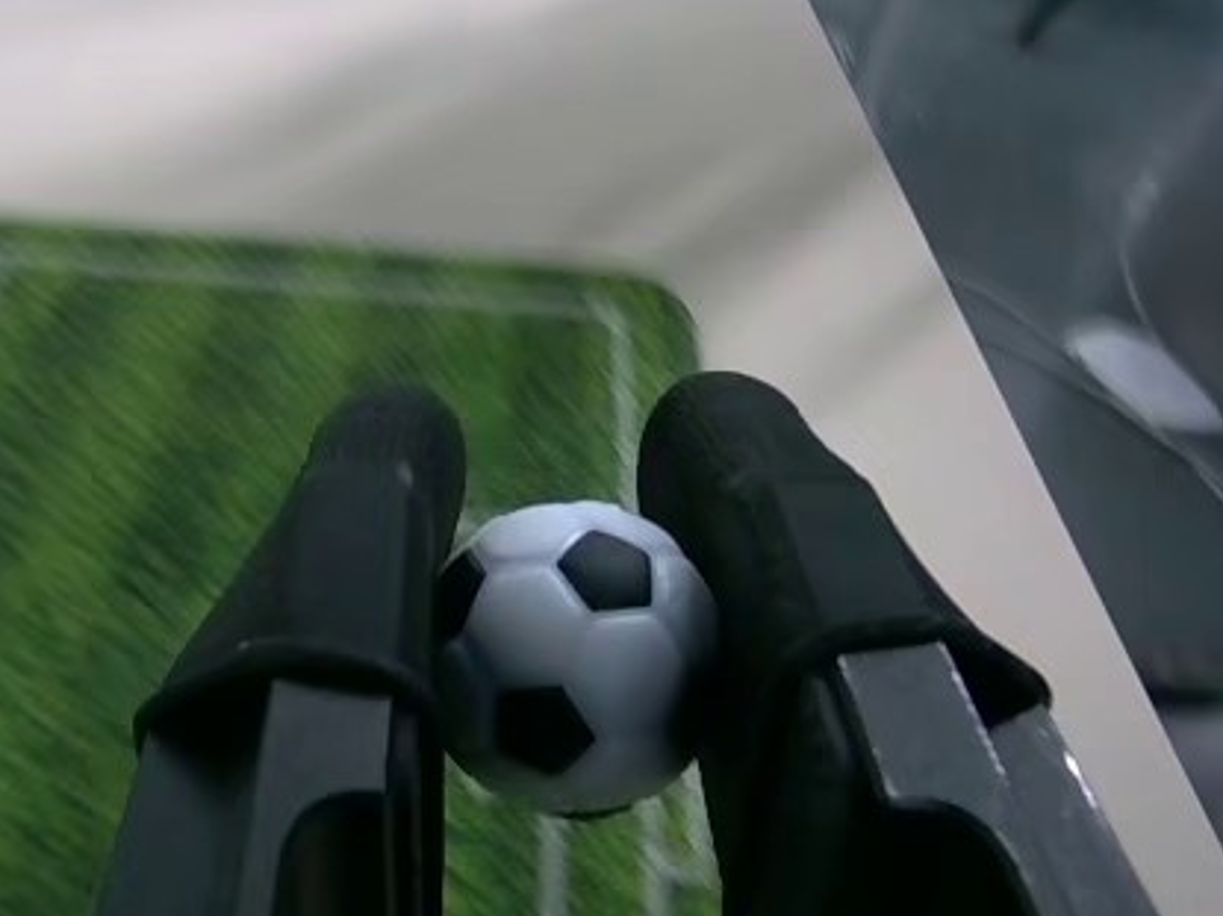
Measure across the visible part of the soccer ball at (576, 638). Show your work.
True size ~ 2.1 cm
Edge pixels: (576, 505), (576, 814)
Size in pixels = 814 - 505 = 309 px
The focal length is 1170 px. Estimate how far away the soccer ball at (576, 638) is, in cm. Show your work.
Distance from the camera = focal length * true size / size in pixels = 1170 * 2.1 / 309 = 8.0 cm
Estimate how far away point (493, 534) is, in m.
0.085
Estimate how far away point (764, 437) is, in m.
0.082
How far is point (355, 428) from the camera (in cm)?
8.6
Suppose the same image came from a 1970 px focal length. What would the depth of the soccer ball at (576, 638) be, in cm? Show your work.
Distance from the camera = focal length * true size / size in pixels = 1970 * 2.1 / 309 = 13.4 cm
